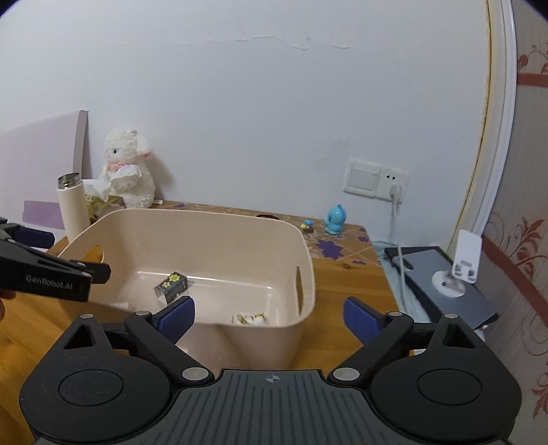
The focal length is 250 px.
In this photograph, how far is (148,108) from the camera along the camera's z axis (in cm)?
57.6

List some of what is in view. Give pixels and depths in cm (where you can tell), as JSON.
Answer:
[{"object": "box", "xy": [171, 283], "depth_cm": 36.5}, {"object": "laptop", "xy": [423, 275], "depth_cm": 55.5}, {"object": "white stand", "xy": [462, 264], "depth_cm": 45.2}, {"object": "scrunchie", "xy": [250, 318]}]

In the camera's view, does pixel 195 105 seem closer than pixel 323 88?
No

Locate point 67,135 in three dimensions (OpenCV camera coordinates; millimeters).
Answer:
(-639, -329, 558)

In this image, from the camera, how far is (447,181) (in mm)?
599

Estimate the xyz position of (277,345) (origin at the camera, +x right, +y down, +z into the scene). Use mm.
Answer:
(5, 93, 214)

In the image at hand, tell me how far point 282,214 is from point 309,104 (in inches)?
11.91

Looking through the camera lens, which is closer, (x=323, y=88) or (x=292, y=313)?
(x=292, y=313)

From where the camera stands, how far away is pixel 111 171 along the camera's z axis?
1.802 feet

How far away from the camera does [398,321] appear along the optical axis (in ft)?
0.28

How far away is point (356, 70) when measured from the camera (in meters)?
0.49

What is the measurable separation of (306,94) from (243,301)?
1.605ft

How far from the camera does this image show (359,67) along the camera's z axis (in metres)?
0.49

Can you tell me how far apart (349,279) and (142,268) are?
37.7 centimetres

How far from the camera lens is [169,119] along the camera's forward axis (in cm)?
59.1

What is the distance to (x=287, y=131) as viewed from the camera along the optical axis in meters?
0.59

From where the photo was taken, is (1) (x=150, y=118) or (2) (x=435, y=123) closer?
(2) (x=435, y=123)

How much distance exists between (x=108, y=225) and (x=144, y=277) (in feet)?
0.37
